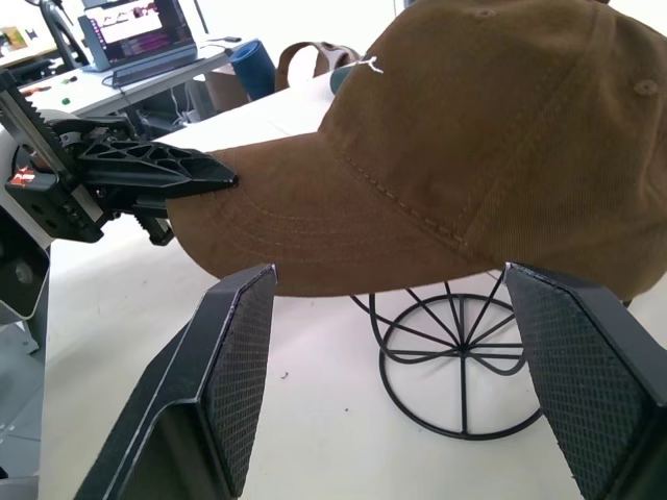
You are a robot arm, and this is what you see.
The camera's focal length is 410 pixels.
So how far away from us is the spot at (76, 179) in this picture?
19.0 centimetres
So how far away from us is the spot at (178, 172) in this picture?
18.6 centimetres
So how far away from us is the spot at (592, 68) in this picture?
13.2 centimetres
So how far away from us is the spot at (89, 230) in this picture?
19.9 centimetres
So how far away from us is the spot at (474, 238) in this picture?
14.9 centimetres
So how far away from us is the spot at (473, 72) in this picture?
14.6 centimetres
